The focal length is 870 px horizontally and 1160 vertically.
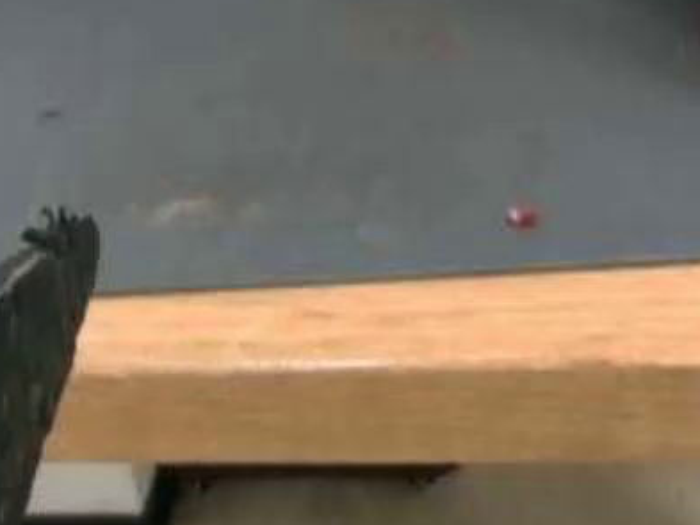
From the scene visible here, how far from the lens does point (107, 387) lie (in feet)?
0.743

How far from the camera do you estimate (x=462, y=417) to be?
21.8 cm

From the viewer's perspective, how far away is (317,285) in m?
0.230

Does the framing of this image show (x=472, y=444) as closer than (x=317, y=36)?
Yes

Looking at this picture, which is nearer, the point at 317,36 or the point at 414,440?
the point at 414,440

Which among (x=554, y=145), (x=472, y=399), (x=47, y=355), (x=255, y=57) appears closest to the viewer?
(x=47, y=355)

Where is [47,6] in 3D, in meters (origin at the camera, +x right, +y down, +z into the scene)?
(-0.135, -0.086, 0.391)

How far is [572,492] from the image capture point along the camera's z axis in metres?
1.207

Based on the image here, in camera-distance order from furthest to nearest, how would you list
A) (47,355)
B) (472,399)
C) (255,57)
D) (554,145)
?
(255,57) > (554,145) > (472,399) > (47,355)

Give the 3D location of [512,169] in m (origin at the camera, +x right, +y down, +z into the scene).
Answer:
(0.048, -0.021, 0.253)

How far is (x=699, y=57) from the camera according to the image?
0.945 ft

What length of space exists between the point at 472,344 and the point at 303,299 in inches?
1.81

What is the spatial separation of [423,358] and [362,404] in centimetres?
1.9

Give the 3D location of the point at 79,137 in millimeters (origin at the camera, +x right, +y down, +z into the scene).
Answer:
(-92, -32, 298)

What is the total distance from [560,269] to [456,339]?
32mm

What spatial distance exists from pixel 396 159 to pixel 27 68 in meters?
0.165

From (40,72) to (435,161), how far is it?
17.0cm

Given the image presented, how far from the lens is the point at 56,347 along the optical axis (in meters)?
0.114

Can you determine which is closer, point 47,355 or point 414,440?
point 47,355

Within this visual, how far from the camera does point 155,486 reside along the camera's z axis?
1.230 metres

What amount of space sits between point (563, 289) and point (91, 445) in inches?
5.08

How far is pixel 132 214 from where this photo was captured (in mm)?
260

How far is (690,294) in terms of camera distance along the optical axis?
21.1cm
